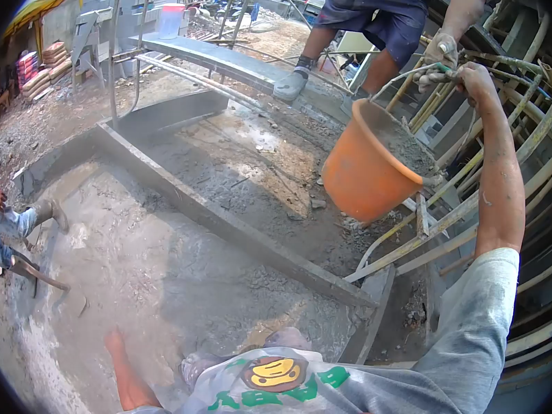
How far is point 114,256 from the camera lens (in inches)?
38.10

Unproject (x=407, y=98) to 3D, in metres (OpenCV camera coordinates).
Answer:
(1.400, -1.166, 1.748)

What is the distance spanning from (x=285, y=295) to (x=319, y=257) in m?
0.47

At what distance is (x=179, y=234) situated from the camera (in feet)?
3.88

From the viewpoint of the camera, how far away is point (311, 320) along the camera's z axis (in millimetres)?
1081

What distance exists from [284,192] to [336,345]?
1.19 m

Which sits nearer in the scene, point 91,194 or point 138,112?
point 91,194

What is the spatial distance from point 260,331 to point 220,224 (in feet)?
2.05

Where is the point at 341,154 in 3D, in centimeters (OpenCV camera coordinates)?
(12.9, -10.3, 39.7)

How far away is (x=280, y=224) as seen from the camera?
1.52 m

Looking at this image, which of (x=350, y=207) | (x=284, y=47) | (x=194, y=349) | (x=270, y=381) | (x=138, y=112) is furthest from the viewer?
(x=284, y=47)

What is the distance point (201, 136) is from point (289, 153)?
0.83 metres

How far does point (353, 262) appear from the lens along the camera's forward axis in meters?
1.56

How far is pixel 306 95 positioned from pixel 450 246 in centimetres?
108.5

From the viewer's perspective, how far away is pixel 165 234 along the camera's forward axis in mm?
1152

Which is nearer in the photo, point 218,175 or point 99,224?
point 99,224

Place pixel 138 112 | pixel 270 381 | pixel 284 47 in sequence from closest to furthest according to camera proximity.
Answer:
pixel 270 381 → pixel 138 112 → pixel 284 47

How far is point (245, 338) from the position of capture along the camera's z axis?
0.96 metres

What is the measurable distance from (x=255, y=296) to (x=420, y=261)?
1012 mm

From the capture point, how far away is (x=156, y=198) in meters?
1.25

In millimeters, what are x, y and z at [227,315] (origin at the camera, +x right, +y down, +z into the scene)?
(-269, 589, 1036)

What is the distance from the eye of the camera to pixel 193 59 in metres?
0.79

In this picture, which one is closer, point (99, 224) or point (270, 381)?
point (270, 381)
